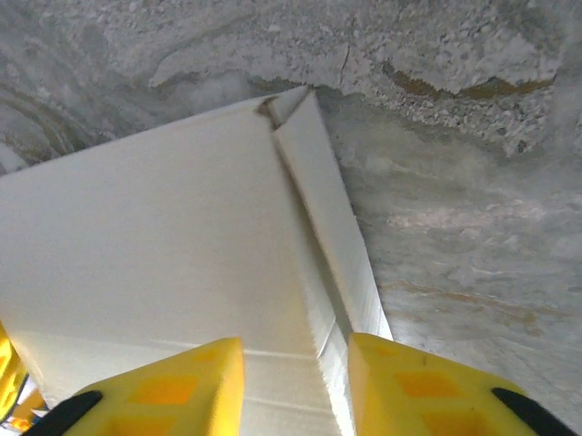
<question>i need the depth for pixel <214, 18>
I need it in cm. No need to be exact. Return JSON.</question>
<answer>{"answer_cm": 10}</answer>
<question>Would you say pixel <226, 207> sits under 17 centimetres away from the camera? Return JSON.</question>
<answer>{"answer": true}</answer>
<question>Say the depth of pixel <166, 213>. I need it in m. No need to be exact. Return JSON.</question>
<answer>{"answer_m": 0.12}</answer>
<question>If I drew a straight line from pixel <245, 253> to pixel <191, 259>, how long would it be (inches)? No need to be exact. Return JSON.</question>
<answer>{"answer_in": 1}</answer>
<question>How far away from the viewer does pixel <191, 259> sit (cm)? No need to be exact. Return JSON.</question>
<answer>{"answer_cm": 13}</answer>
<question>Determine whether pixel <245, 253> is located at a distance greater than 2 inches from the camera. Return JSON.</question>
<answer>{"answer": true}</answer>
